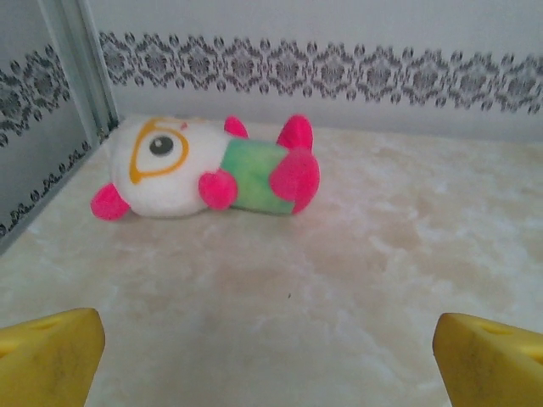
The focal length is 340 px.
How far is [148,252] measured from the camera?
0.293 meters

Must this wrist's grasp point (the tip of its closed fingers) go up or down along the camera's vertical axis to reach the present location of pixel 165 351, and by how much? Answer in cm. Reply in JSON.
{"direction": "down", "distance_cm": 6.5}

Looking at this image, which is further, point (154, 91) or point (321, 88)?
point (154, 91)

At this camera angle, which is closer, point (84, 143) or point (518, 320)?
point (518, 320)

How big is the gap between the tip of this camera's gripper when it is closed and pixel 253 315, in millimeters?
163

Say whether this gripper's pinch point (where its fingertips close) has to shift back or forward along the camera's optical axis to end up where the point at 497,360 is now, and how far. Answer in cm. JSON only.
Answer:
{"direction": "back", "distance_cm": 2.4}

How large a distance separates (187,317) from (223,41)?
346 millimetres

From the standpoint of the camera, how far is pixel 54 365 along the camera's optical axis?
75 mm

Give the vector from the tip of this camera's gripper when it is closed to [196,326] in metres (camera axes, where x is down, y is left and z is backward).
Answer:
(0.053, 0.051, -0.148)

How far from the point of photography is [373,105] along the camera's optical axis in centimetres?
45.8

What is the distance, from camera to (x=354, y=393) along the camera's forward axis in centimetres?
20.9

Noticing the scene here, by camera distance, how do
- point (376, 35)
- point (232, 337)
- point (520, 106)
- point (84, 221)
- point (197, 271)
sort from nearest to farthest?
point (232, 337), point (197, 271), point (84, 221), point (376, 35), point (520, 106)

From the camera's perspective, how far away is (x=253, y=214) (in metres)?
0.333

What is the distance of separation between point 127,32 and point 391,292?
44.3cm

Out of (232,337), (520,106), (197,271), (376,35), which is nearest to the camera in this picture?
(232,337)

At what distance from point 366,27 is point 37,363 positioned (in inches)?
17.57

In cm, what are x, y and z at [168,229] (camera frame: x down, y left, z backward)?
(2.2, 9.2, -31.4)

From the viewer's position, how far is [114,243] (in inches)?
11.80

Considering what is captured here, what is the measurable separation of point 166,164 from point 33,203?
24.0 cm

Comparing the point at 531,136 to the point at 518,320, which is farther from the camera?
the point at 531,136

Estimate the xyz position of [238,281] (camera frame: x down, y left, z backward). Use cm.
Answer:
(6.1, 2.2, -27.1)

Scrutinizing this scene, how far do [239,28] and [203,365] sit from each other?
38.2cm

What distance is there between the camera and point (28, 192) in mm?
392

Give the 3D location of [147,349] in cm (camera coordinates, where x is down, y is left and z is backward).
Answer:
(9.9, 8.1, -22.8)

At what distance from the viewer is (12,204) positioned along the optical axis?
14.60 inches

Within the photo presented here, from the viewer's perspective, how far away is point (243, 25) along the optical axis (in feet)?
1.357

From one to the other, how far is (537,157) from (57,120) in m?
0.622
